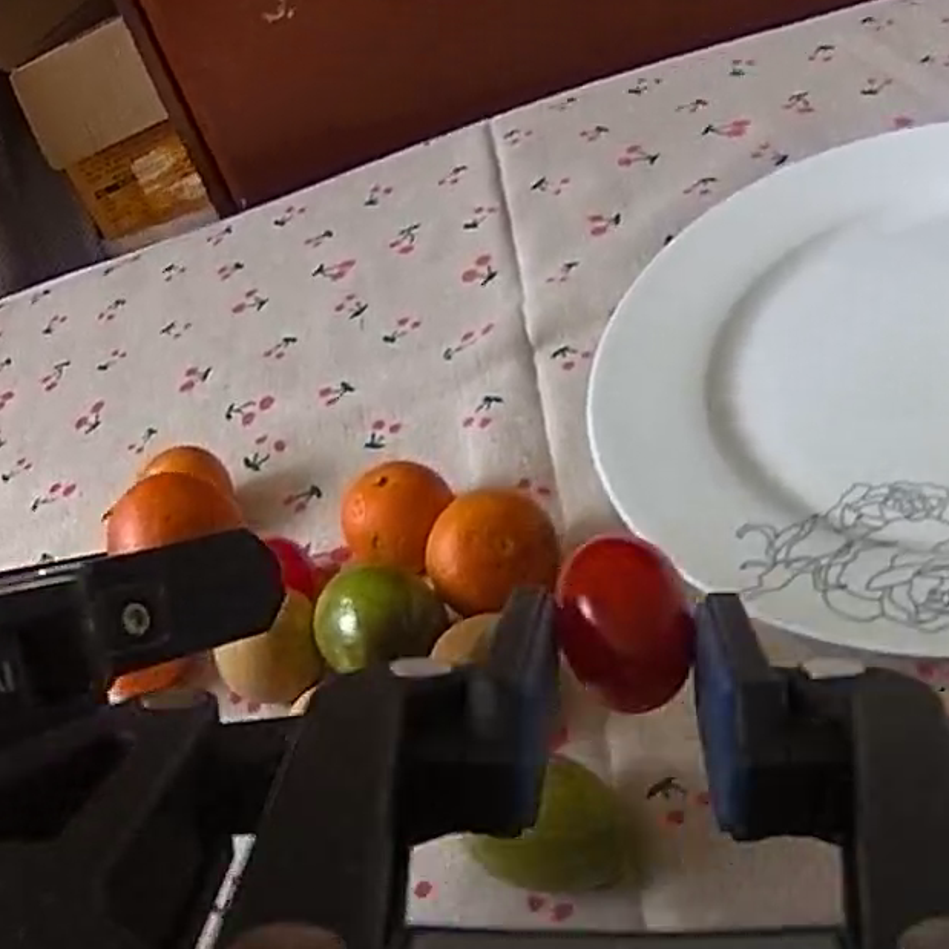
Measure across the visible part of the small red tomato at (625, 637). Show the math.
Real span ≈ 2.2 cm
Endpoints: (625, 537), (625, 712)
Span in pixels = 712 − 537 = 175 px
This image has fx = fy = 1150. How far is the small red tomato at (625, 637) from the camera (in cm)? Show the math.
Distance = focal length × real span ÷ span in pixels = 1150 × 2.2 ÷ 175 = 14.5 cm
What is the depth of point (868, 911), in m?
0.061
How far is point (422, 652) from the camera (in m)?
0.245
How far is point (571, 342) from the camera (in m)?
0.341
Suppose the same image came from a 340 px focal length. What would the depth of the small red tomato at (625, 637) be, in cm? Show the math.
Distance = focal length × real span ÷ span in pixels = 340 × 2.2 ÷ 175 = 4.3 cm
